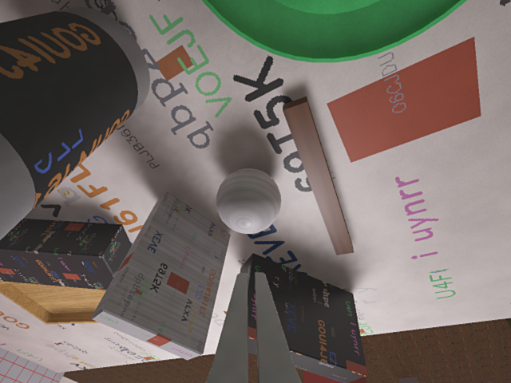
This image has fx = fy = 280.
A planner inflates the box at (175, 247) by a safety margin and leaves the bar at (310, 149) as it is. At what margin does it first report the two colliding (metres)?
0.07 m
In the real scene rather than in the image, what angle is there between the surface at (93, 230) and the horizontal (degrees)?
90°
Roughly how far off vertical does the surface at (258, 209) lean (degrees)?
54°
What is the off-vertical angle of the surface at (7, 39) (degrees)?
0°
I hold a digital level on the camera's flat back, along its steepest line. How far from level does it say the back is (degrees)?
40°
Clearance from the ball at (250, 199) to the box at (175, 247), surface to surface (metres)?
0.03 m
